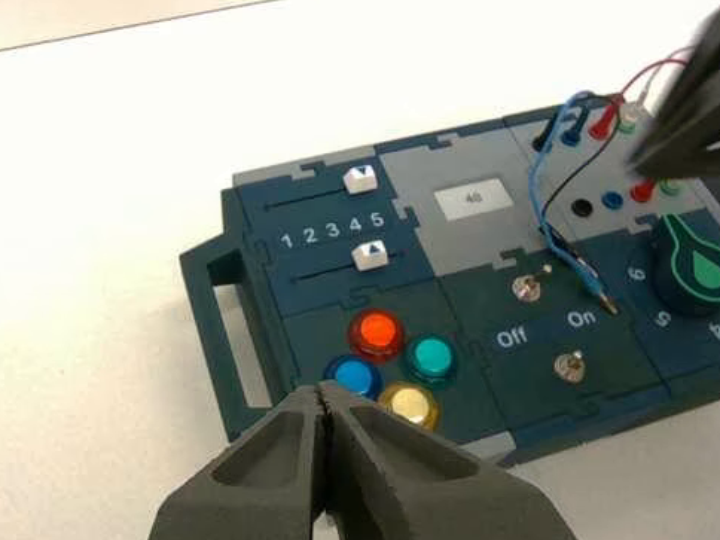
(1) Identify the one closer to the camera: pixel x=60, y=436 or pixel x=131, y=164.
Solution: Pixel x=60, y=436 is nearer.
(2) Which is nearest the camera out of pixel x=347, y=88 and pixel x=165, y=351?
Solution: Going with pixel x=165, y=351.
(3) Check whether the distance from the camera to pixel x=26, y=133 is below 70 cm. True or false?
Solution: True.
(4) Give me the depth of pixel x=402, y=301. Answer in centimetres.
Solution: I'd estimate 39.5 cm.
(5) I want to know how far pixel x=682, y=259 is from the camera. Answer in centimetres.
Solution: Looks like 41.4 cm.
